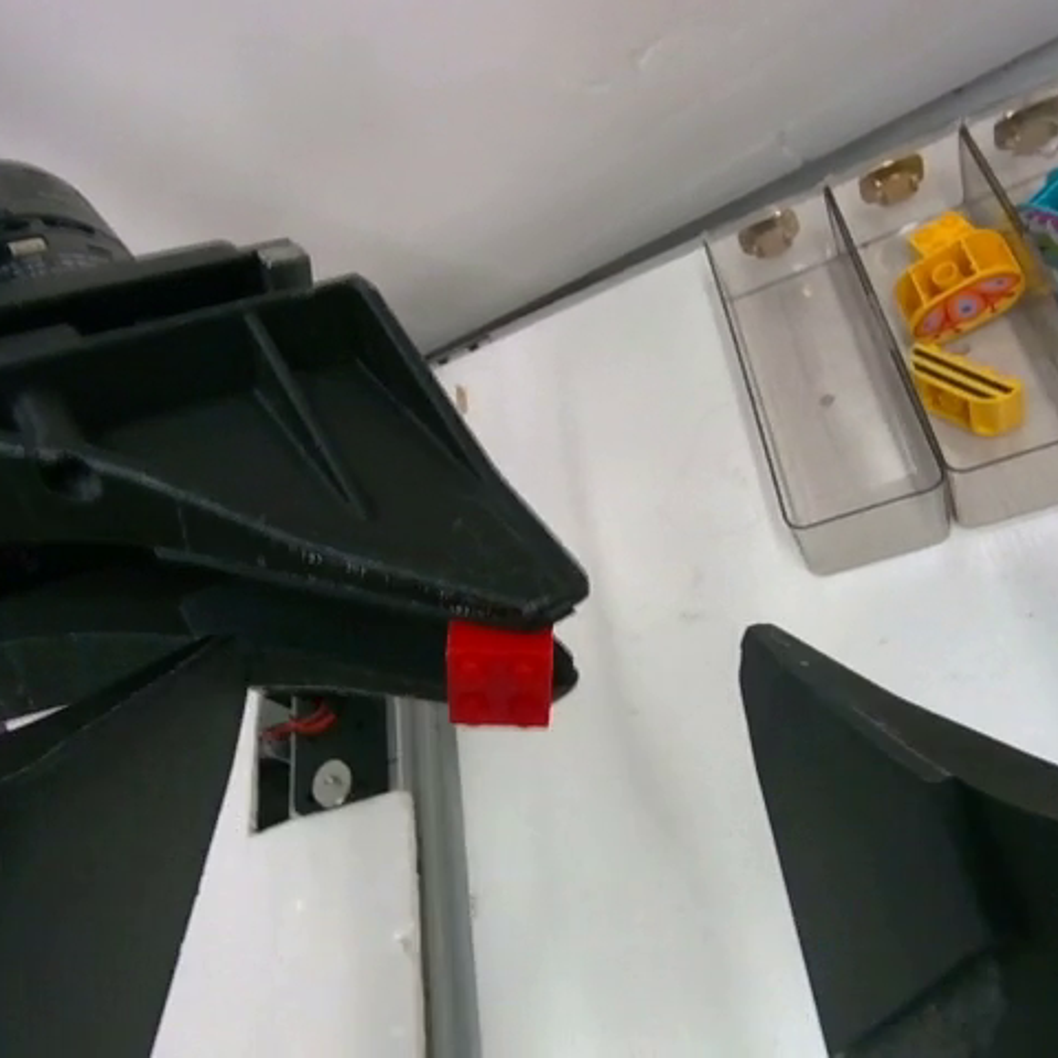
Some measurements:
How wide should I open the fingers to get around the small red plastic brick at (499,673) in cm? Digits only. 1.6
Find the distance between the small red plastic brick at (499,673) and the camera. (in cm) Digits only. 13.3
